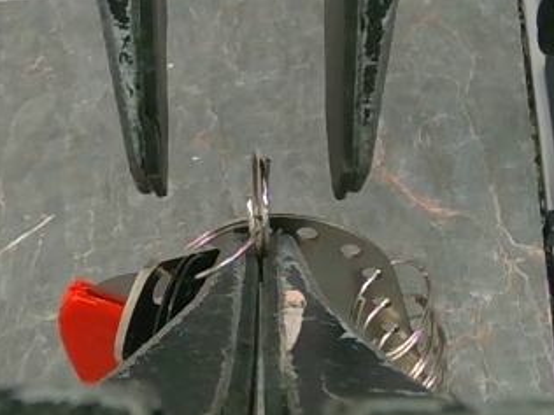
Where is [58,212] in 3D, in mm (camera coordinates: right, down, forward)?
(-174, 4, 604)

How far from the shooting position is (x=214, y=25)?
0.764 m

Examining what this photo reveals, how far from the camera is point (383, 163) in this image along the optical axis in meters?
0.582

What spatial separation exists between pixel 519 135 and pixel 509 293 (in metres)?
0.150

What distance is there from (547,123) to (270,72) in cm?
24.7

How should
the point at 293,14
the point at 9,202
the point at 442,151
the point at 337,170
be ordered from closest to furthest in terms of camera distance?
the point at 337,170 < the point at 442,151 < the point at 9,202 < the point at 293,14

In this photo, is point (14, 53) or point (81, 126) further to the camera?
point (14, 53)

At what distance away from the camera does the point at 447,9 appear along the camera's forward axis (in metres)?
0.713

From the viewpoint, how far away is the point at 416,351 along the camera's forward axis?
0.162 m

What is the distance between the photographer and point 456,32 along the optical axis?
0.682 meters

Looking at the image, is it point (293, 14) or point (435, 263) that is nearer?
point (435, 263)

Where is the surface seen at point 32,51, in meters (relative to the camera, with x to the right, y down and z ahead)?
(-0.258, -0.165, 0.786)

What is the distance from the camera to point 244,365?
89mm

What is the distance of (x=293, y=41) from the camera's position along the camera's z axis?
0.719 meters

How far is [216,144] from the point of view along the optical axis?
630 millimetres

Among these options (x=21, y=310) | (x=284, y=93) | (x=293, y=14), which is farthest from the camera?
(x=293, y=14)

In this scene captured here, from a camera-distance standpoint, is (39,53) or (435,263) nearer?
(435,263)

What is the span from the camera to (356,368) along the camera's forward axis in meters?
0.085

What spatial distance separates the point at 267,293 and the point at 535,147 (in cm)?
49.8

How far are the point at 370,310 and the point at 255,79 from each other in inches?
21.65

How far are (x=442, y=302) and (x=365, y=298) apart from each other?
0.344m

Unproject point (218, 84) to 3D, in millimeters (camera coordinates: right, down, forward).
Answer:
(-54, -113, 690)

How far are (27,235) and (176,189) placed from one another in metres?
0.121
